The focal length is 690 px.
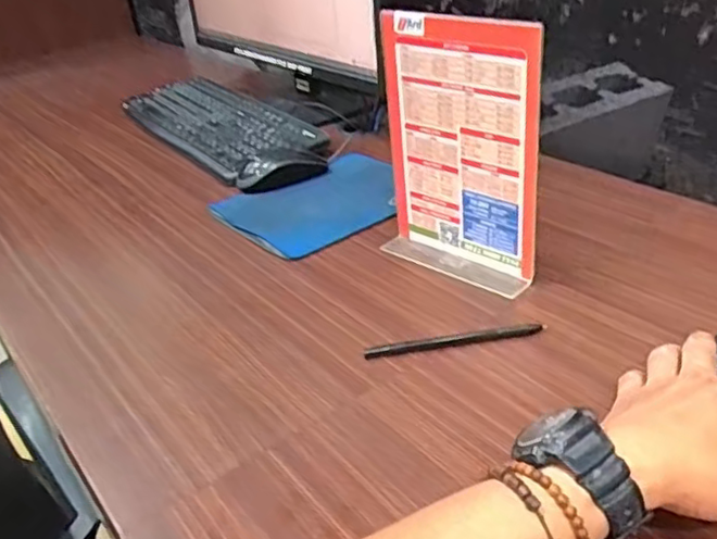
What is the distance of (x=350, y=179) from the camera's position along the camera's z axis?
32.24 inches

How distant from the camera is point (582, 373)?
485 mm

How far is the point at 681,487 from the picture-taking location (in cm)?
31.0

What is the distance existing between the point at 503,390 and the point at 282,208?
14.86 inches

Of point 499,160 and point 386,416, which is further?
point 499,160

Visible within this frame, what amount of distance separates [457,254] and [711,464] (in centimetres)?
33.9

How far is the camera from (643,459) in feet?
1.004

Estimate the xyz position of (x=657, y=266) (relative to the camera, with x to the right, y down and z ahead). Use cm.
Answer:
(26.8, -0.2, 60.6)

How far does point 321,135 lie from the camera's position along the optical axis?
92.0cm

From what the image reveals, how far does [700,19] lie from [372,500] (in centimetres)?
54.9

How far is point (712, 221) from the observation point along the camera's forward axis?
0.646 metres

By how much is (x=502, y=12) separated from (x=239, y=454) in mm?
652

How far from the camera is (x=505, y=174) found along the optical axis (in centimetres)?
55.3

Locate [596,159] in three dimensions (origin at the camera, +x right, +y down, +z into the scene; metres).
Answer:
(0.280, -0.129, 0.799)

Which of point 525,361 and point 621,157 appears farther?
point 621,157

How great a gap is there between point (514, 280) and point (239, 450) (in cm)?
27.7

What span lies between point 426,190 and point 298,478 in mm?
305

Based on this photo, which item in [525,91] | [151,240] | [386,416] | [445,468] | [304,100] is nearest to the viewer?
[445,468]

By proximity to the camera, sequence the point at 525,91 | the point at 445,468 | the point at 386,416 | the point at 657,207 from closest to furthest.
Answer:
1. the point at 445,468
2. the point at 386,416
3. the point at 525,91
4. the point at 657,207

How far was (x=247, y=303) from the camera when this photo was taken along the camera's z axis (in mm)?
607

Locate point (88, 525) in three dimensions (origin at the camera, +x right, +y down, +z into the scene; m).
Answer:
(-0.265, 0.252, 0.678)

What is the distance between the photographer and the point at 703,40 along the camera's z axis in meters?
0.652

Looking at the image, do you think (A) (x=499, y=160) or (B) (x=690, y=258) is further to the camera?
(B) (x=690, y=258)
